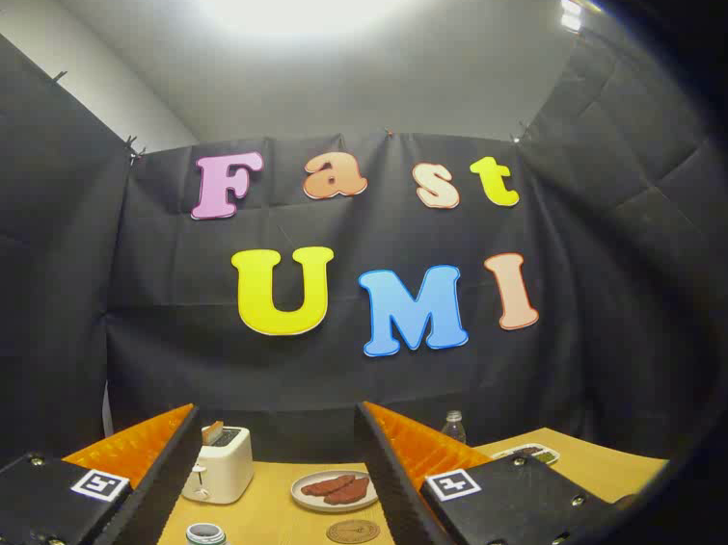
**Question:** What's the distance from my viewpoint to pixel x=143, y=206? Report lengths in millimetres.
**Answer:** 942

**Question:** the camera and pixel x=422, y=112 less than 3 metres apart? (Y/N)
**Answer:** Y

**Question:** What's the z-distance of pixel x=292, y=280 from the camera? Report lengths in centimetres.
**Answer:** 93.6

